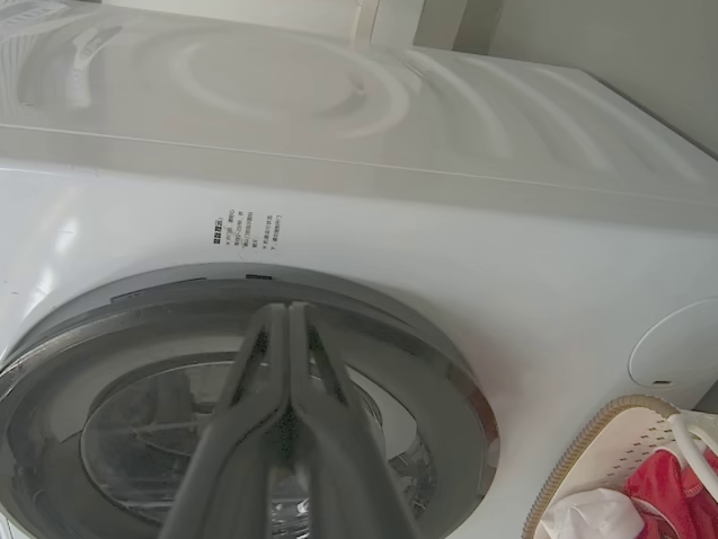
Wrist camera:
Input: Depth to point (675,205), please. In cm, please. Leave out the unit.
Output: 50.1
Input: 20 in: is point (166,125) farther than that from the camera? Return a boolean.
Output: false
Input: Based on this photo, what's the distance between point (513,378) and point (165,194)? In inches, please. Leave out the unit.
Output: 13.4
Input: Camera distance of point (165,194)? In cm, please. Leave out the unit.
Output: 36.6
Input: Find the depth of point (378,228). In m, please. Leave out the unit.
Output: 0.407
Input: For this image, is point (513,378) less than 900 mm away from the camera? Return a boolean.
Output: true
